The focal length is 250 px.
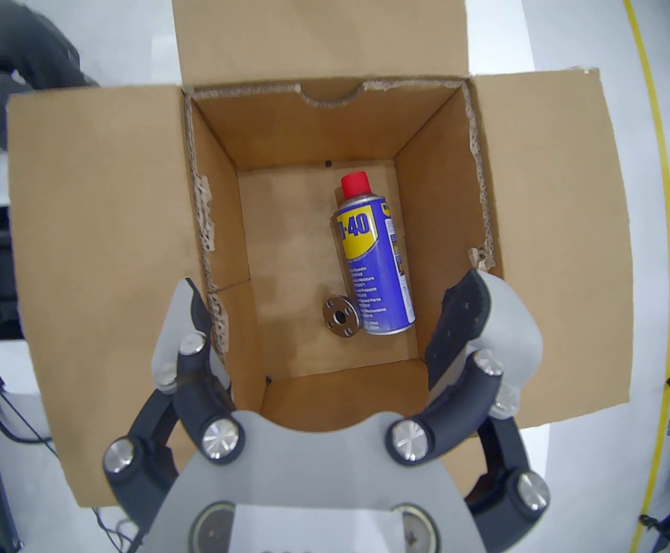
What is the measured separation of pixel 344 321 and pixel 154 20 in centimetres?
54.4

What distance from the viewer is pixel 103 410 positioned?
16.1 cm

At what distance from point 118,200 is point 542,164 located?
1.054 feet

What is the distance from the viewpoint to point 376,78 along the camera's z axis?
0.625 feet

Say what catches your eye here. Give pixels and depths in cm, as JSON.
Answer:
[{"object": "small round metal flange", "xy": [341, 316], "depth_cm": 32.7}, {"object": "open cardboard box", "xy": [95, 210], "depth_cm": 15.8}]

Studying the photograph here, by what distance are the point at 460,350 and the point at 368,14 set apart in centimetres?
24.1

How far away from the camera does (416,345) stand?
0.356 m

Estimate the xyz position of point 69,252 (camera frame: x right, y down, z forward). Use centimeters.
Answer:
(-17.0, -1.2, 15.5)

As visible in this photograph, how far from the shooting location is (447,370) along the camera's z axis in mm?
81

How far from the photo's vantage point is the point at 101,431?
0.528ft

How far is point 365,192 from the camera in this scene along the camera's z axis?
0.295m

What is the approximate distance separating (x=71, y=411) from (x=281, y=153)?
295 millimetres

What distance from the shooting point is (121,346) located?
0.163 meters

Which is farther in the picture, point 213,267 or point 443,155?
point 443,155

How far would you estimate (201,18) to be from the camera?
16.2cm

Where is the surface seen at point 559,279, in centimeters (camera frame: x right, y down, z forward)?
(19.3, 0.8, 19.6)

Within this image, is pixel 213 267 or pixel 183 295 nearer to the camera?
pixel 183 295
